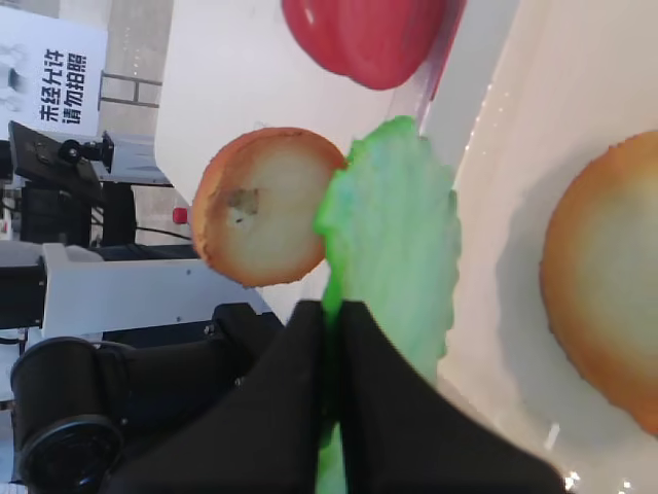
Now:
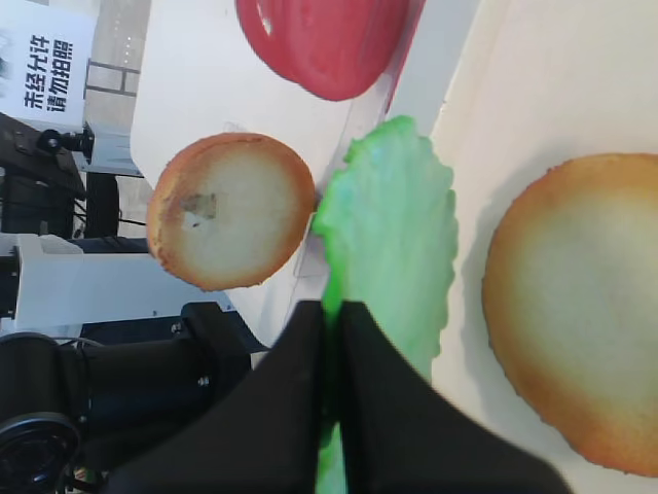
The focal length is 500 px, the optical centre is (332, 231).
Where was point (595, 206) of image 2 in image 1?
out of view
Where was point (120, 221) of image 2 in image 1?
[138, 230]
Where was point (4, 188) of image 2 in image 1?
[22, 201]
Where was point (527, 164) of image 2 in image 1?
[583, 144]
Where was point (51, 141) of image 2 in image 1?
[72, 151]
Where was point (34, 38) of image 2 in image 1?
[48, 52]
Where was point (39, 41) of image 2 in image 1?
[53, 55]
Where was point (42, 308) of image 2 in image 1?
[68, 316]
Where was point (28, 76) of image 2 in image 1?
[43, 90]
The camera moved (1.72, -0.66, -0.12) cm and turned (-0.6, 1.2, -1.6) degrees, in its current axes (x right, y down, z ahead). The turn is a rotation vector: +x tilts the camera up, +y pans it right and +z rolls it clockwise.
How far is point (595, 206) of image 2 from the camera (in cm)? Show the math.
In image 1: out of view, so can't triangulate
Depth by eye ≈ 16.5 cm
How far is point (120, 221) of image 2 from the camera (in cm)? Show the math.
In image 1: (138, 230)
Lens distortion: small
Corrected for the turn = (138, 230) rotated by (0.6, -1.2, 1.6) degrees = (126, 219)
Shift in x = 126 - 120 = 6 px, too small to triangulate
Depth by eye ≈ 216.1 cm
